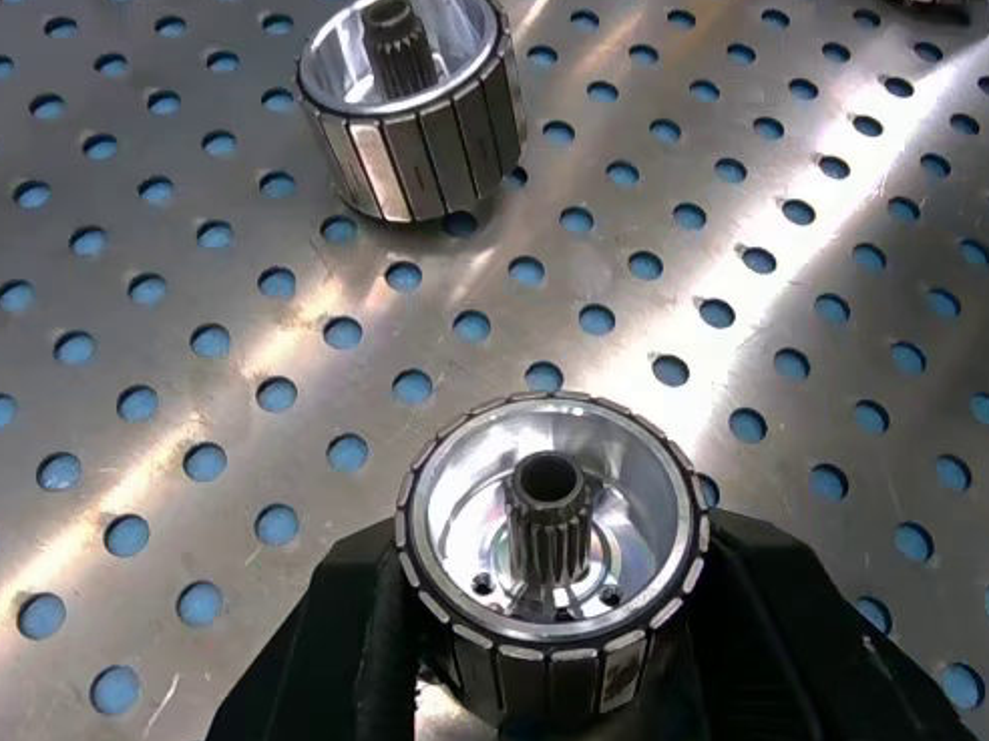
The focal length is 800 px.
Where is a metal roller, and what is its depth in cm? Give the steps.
Location: (405, 77)
Opposite edges: (310, 120), (518, 85)
Apparent span = √((518 − 310)² + (120 − 85)²) = 211 px
Physical span ≈ 3.6 cm
Distance from the camera = focal length × physical span ÷ apparent span = 800 × 3.6 ÷ 211 = 13.6 cm
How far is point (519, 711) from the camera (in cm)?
9.8
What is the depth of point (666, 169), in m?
0.16
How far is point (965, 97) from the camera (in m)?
0.17
